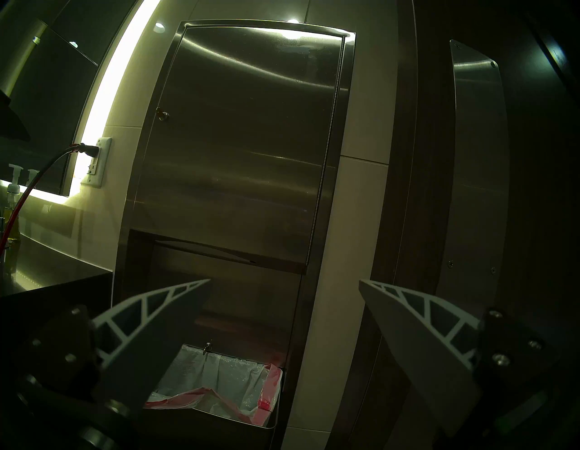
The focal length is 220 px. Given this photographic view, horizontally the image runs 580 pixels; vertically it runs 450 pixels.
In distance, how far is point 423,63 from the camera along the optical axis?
0.179 meters

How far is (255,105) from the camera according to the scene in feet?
1.439

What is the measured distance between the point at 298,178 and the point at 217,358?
0.458 m

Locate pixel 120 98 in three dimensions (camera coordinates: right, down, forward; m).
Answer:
(-0.406, -0.305, 0.462)

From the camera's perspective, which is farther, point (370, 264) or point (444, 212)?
point (370, 264)

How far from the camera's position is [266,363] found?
46.4 cm

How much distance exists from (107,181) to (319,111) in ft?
1.637

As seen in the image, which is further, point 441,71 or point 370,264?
point 370,264

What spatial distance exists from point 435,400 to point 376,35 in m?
0.643

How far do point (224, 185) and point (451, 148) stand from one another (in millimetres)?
377

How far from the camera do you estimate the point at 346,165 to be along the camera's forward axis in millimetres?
433

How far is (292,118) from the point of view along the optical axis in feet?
1.426

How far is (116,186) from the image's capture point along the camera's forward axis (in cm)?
45.6

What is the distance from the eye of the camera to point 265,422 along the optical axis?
0.353 metres

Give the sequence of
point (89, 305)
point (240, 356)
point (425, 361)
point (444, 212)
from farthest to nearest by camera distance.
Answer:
1. point (240, 356)
2. point (89, 305)
3. point (444, 212)
4. point (425, 361)

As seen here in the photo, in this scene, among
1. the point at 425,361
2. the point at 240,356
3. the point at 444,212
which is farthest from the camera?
the point at 240,356

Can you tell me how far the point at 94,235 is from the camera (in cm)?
45.6

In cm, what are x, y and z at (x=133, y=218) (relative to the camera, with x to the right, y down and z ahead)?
(-33.1, -1.1, 44.7)

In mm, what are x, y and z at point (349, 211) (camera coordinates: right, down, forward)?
(124, -23, 432)

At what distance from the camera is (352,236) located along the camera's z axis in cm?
43.0

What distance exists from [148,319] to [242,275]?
15.21 inches

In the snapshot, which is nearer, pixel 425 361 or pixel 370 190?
pixel 425 361
